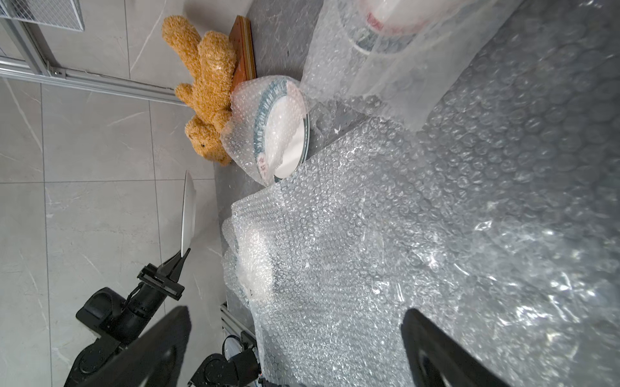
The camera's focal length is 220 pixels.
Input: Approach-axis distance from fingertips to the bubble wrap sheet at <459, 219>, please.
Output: approx. 0.096 m
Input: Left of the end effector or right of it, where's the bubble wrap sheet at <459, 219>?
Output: right
